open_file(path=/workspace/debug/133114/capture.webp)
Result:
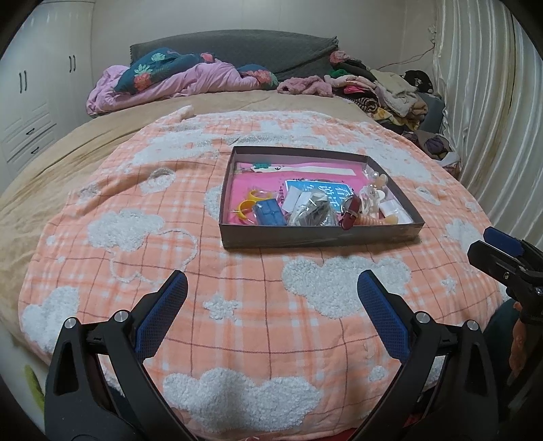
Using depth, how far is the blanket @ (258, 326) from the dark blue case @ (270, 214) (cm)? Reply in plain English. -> Measured point to point, the blanket @ (258, 326) and the dark blue case @ (270, 214) are 13.4 centimeters apart.
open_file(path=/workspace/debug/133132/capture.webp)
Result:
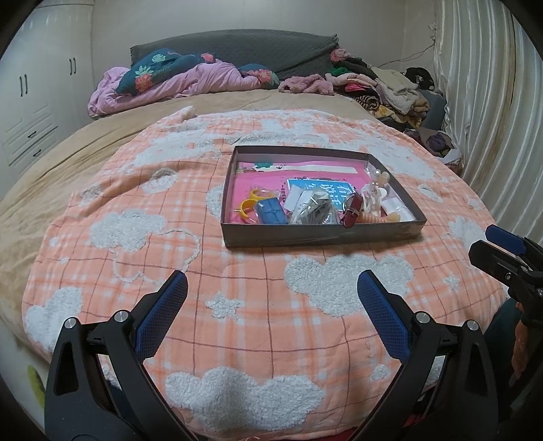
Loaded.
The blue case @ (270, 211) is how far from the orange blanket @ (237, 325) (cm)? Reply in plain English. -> The real-world distance between the orange blanket @ (237, 325) and the blue case @ (270, 211) is approximately 14.1 centimeters.
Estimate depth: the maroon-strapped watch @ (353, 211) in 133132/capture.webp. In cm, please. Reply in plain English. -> The maroon-strapped watch @ (353, 211) in 133132/capture.webp sits 24.6 centimeters from the camera.
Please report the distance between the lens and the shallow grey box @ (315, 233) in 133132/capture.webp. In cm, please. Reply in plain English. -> Relative to the camera, the shallow grey box @ (315, 233) in 133132/capture.webp sits at a depth of 24.9 centimeters.
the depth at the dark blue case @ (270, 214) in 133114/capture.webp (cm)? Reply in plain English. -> Looking through the camera, the dark blue case @ (270, 214) in 133114/capture.webp is about 26.1 centimeters away.
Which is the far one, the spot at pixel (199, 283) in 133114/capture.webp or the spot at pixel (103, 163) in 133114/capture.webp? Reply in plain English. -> Comparing the spot at pixel (199, 283) in 133114/capture.webp with the spot at pixel (103, 163) in 133114/capture.webp, the object at greater depth is the spot at pixel (103, 163) in 133114/capture.webp.
